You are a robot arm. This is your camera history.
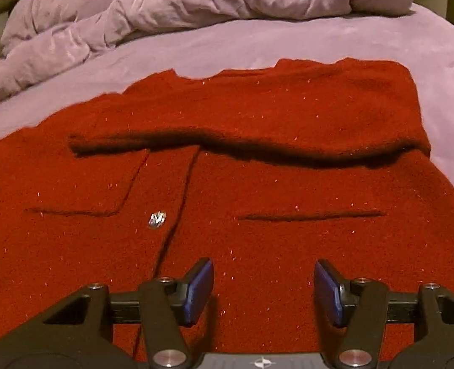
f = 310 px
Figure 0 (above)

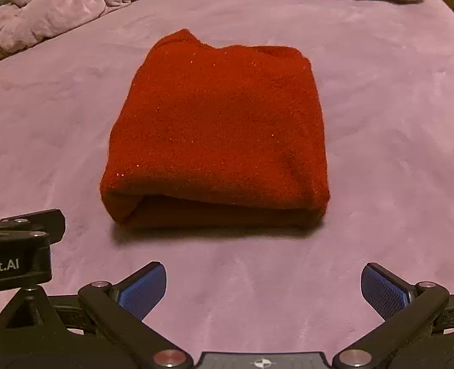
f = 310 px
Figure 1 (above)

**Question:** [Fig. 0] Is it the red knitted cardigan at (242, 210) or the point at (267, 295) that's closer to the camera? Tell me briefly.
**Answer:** The point at (267, 295) sits closer.

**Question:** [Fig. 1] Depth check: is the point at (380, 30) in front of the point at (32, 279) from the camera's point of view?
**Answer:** no

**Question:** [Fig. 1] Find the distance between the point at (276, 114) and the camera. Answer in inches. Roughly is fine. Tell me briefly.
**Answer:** Its depth is about 12 in.

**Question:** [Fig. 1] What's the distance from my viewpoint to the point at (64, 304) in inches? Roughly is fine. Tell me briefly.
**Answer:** The camera is 3 in from the point at (64, 304).

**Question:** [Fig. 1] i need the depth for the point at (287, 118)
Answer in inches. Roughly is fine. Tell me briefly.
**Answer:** Looks like 12 in.

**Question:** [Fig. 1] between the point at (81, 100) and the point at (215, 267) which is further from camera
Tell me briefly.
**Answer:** The point at (81, 100) is the farther one.

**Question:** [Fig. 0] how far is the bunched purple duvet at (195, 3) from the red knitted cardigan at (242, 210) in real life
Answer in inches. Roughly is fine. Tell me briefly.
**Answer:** Approximately 30 in.

